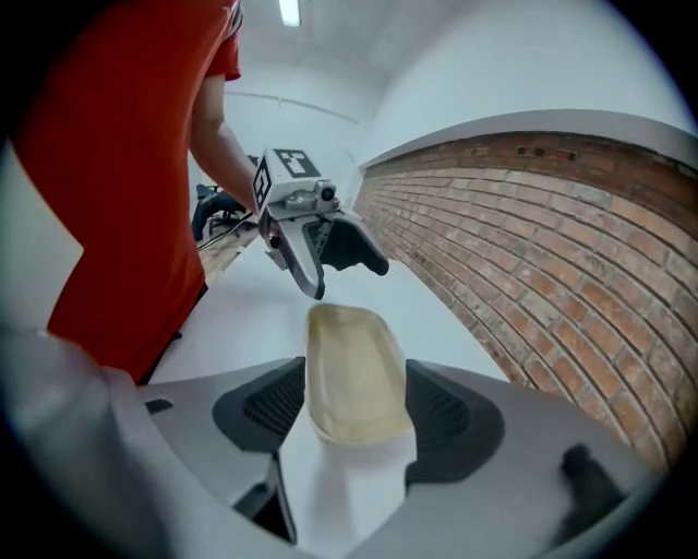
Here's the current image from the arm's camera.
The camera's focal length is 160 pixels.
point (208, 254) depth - 1.484 m
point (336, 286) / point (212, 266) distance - 1.670 m
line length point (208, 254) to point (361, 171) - 2.415 m
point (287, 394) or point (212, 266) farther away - point (212, 266)
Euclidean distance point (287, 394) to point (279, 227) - 0.151 m
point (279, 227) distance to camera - 0.161 m
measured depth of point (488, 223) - 0.491 m
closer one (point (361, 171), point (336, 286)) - point (336, 286)
